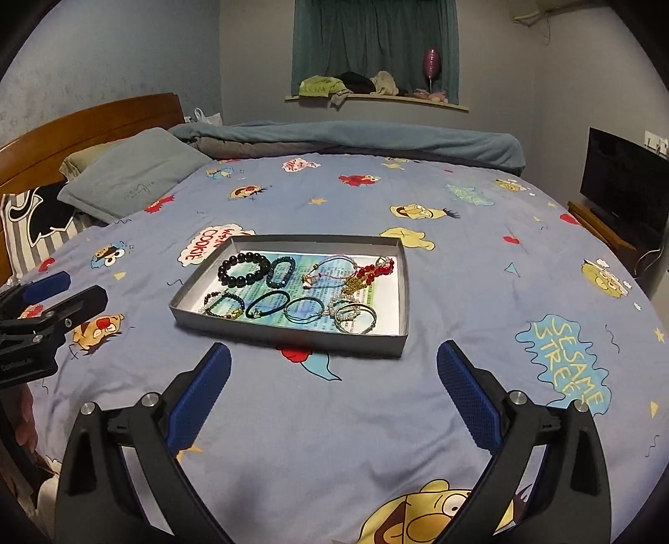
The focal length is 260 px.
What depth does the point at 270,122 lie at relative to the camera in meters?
1.33

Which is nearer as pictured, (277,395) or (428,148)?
(277,395)

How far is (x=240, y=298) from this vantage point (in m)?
0.34

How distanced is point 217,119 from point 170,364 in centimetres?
212.0

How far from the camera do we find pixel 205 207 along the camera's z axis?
64.8 cm

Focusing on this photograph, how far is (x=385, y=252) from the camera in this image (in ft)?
1.30

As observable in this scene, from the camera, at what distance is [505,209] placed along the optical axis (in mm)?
565

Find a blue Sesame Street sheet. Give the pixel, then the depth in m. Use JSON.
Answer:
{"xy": [334, 439], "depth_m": 0.180}

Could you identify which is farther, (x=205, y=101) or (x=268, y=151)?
(x=205, y=101)

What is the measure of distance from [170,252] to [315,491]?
49.1 cm

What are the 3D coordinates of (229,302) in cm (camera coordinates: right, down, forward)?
(-14.2, 3.9, 33.8)

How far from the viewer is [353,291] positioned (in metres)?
0.34

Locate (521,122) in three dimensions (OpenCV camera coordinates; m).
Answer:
(1.756, -1.408, 1.574)

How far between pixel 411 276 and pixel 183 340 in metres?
0.33

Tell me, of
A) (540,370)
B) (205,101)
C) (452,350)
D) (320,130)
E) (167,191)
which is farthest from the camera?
(205,101)

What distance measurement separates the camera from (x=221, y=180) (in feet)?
2.71

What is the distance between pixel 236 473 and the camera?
154 millimetres

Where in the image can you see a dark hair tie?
[267,304]

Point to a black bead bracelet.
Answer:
(245, 270)

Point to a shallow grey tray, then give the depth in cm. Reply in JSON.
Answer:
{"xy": [289, 332], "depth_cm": 25.8}

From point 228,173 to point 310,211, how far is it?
21.30 inches

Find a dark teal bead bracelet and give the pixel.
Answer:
(281, 272)
